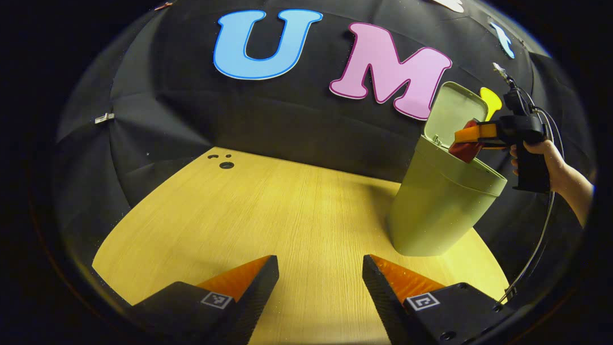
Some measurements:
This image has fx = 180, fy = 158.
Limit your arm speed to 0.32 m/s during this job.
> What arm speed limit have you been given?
0.32 m/s
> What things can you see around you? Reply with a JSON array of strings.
["wooden table", "bin", "letter decorations", "black cloth backdrop", "hand", "handheld gripper", "gripper fingers"]
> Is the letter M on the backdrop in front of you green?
No, it's pink.
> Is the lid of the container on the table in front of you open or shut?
Open.
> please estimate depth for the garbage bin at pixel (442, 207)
27.5 centimeters.
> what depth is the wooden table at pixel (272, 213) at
45.7 centimeters.
